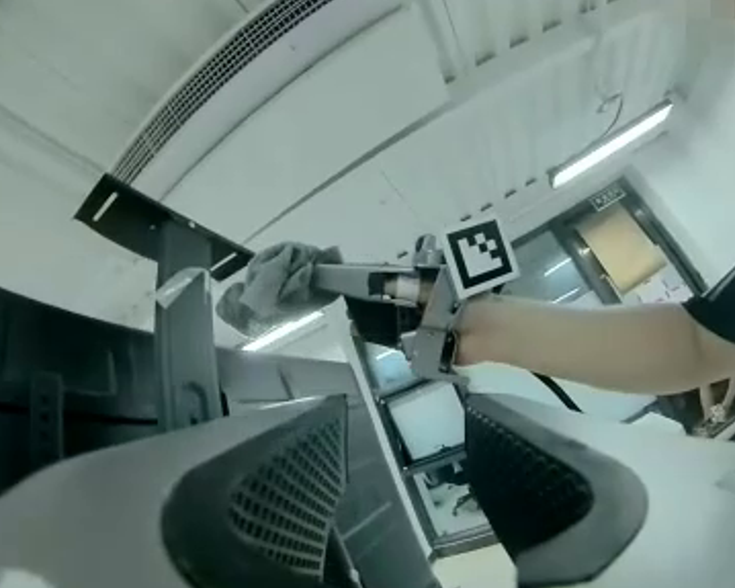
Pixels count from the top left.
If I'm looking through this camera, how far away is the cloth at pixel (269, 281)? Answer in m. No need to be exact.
Looks like 0.28 metres.
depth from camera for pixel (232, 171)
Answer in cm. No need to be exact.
Roughly 125 centimetres from the viewpoint.
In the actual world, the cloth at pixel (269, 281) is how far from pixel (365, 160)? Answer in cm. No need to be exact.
The distance is about 147 centimetres.
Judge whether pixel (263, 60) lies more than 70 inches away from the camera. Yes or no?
No
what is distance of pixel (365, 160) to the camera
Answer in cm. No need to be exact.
Close to 157 centimetres.
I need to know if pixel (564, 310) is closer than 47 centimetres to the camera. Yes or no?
Yes
